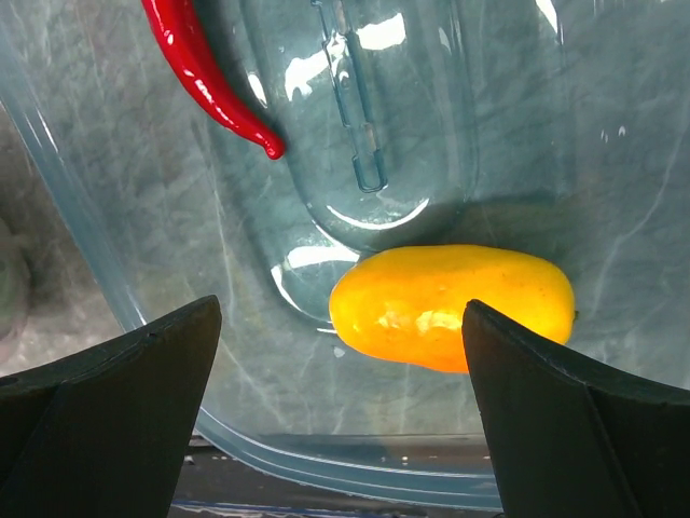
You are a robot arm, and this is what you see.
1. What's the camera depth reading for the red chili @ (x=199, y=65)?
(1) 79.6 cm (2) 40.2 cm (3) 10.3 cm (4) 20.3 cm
(4) 20.3 cm
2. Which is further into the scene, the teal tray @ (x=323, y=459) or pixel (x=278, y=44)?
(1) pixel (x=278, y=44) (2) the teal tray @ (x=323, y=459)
(2) the teal tray @ (x=323, y=459)
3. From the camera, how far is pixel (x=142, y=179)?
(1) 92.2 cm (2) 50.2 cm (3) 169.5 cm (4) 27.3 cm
(4) 27.3 cm
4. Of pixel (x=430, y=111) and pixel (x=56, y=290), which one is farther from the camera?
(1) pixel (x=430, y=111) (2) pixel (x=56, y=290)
(2) pixel (x=56, y=290)
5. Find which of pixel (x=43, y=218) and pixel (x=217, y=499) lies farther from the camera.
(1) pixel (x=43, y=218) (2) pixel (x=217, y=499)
(2) pixel (x=217, y=499)
